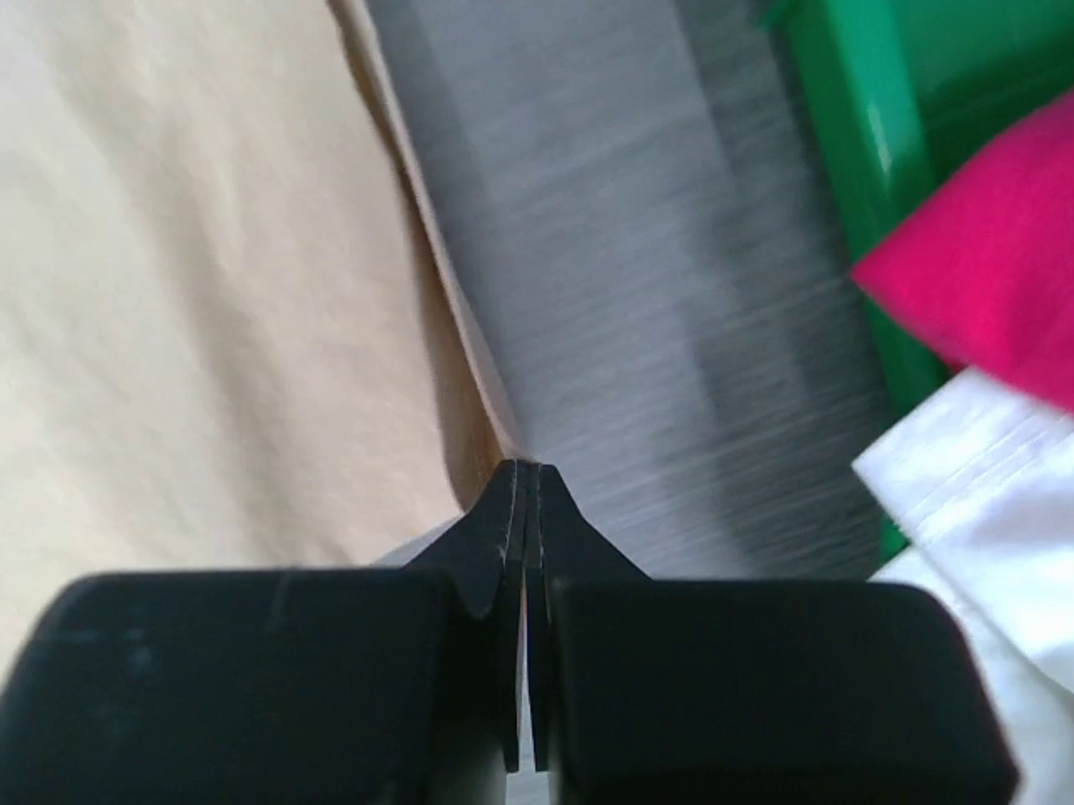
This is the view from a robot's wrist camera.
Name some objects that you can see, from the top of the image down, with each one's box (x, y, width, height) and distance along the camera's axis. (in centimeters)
green plastic bin: [777, 0, 297, 416], 13.2 cm
pink cloth: [854, 92, 220, 319], 11.5 cm
white cloth: [854, 371, 220, 320], 12.8 cm
white cloth: [874, 548, 200, 257], 12.3 cm

